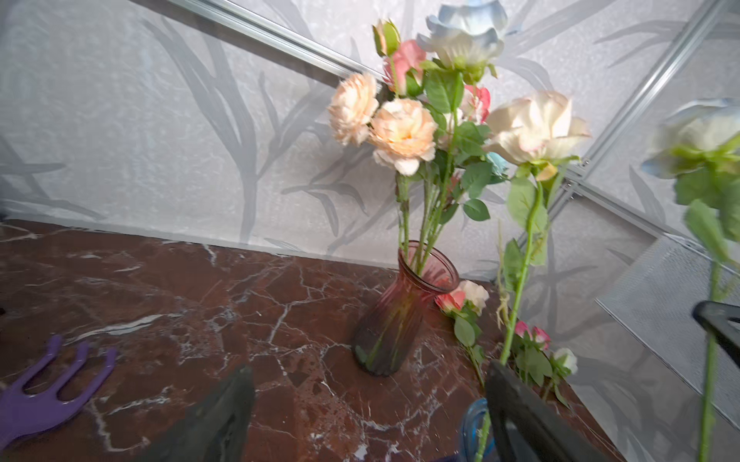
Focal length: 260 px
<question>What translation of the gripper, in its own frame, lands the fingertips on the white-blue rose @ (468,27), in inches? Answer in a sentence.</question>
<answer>Using the gripper's own axes, the move from the fingertips to the white-blue rose @ (468,27) is 3.6 inches right, 5.3 inches up and 9.0 inches forward.</answer>
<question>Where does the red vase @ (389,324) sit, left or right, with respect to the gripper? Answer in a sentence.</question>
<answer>To reach the red vase @ (389,324), the hand has to go right.</answer>
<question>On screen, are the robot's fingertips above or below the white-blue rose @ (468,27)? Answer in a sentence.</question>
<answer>In the picture, the robot's fingertips are below the white-blue rose @ (468,27).</answer>
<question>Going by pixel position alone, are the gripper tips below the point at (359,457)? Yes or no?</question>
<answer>No.</answer>
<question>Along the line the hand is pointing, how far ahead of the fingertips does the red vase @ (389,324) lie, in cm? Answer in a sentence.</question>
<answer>The along-axis distance from the fingertips to the red vase @ (389,324) works out to 24.3 centimetres.</answer>
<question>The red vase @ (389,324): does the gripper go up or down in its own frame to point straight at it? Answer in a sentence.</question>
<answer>For pointing at the red vase @ (389,324), the required vertical shift in the tool frame is down.</answer>
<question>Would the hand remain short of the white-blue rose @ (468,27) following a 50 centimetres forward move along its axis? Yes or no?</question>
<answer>No.</answer>
